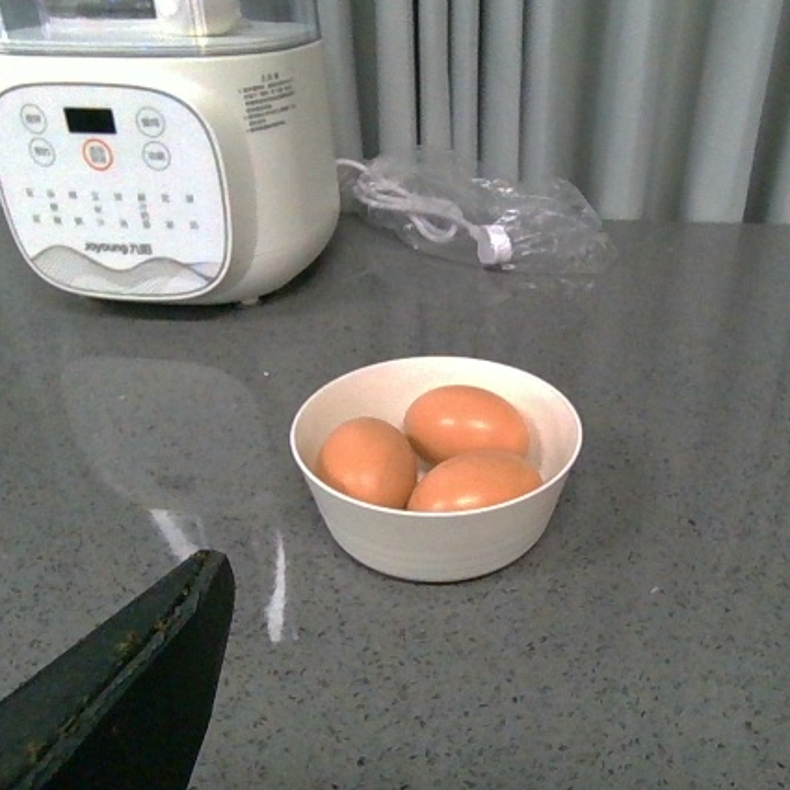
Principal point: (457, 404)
Query: Hey, could you tell me where the egg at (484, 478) sits relative to the gripper camera? Give me x, y, z in centimeters, with the axes defined as x forward, y right, z up.
Result: 27.7, 0.9, -2.7
